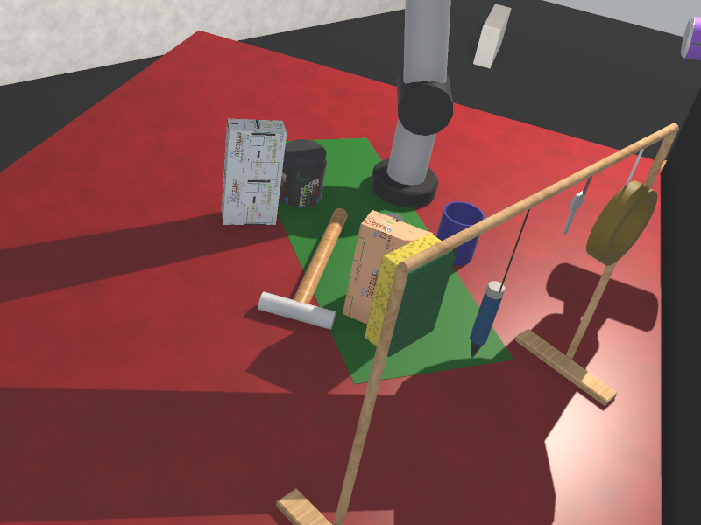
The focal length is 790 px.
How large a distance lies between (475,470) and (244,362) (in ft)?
1.10

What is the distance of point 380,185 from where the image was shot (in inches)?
56.29

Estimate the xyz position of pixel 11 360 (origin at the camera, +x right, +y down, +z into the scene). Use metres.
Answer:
(-0.434, 0.125, 1.018)

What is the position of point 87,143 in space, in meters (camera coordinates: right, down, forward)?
(-0.478, -0.217, 1.442)

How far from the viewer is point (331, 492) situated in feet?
3.07

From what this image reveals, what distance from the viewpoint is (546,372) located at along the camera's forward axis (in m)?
1.16

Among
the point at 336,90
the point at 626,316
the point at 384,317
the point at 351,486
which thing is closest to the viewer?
the point at 384,317

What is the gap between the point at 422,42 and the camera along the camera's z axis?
126.8 centimetres

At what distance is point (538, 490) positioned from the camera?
38.78 inches

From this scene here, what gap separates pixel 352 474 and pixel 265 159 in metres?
0.61

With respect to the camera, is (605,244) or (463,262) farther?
(463,262)

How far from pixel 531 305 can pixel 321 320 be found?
14.07 inches

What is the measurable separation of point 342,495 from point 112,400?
34.7 cm

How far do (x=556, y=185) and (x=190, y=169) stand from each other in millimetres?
829

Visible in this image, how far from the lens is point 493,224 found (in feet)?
2.29

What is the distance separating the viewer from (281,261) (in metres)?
1.26

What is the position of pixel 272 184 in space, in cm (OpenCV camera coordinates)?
(-12.6, -12.6, 128.0)

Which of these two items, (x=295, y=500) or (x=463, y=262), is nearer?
(x=295, y=500)

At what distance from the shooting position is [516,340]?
1.19 m

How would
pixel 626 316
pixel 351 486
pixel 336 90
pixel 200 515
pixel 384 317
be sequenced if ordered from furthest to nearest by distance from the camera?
pixel 336 90
pixel 626 316
pixel 200 515
pixel 351 486
pixel 384 317

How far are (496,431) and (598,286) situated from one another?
0.782ft

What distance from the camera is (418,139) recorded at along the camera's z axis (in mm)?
1375

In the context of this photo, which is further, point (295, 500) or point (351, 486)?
point (295, 500)
